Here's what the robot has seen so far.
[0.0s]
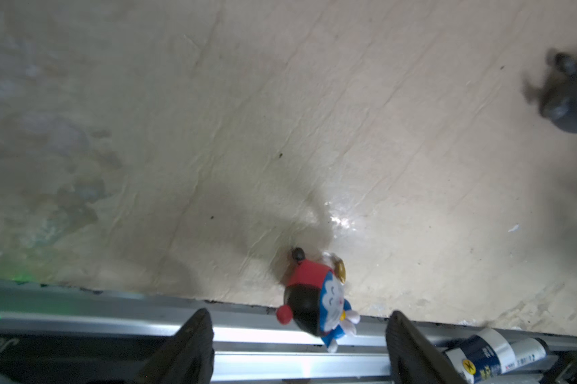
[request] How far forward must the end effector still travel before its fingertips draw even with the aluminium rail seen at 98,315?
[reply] 0.6 cm
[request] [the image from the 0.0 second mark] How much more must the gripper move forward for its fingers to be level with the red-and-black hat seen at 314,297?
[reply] 0.7 cm
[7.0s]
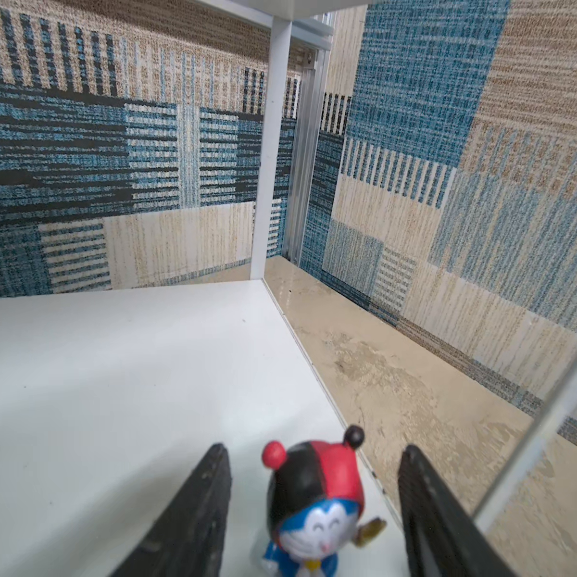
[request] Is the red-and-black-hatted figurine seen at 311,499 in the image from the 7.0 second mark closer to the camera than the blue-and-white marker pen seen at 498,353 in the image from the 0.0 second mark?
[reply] yes
